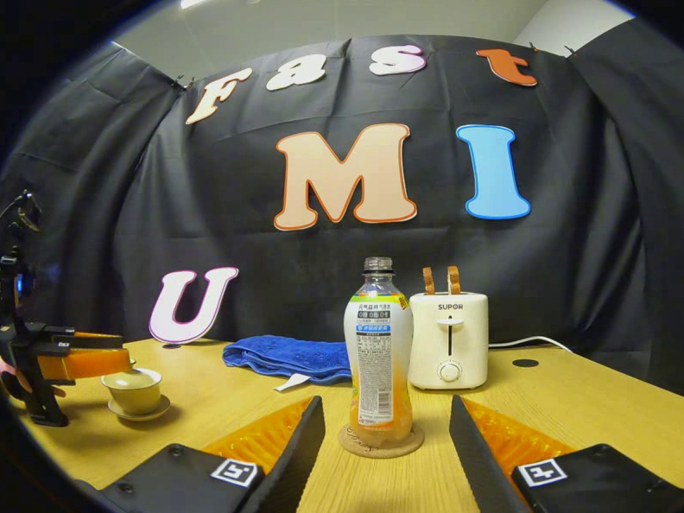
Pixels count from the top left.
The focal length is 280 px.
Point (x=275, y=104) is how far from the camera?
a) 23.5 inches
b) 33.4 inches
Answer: b
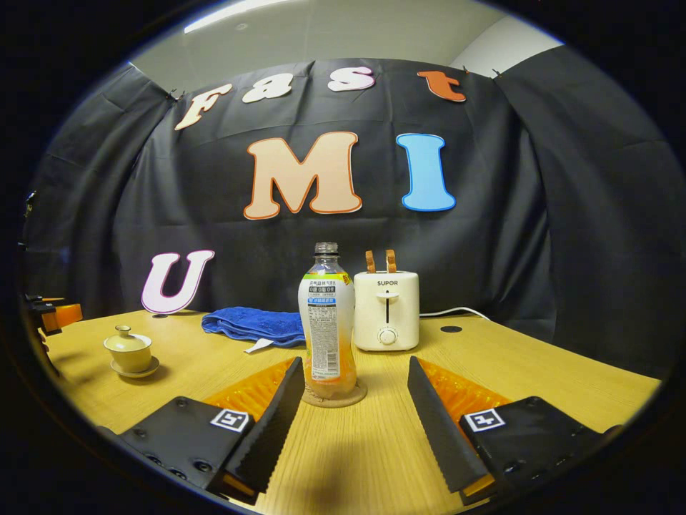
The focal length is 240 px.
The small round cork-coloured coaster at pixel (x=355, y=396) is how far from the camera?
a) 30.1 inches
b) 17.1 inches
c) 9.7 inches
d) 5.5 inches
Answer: c
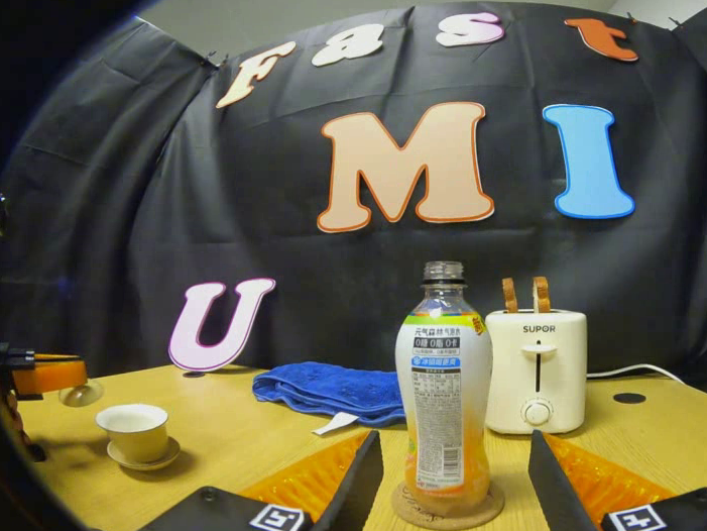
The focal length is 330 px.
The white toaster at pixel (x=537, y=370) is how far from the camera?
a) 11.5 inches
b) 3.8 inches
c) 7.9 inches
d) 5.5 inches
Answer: a
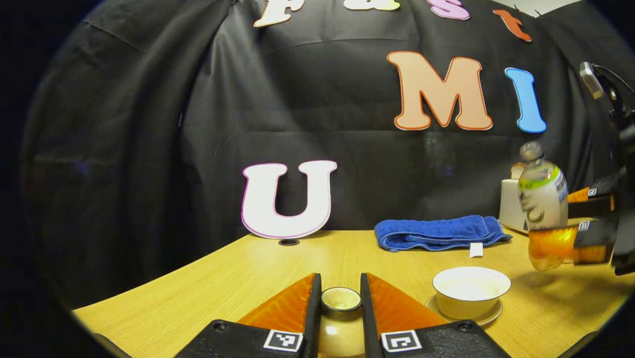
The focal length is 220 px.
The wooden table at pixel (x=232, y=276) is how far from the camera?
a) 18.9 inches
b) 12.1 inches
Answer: b
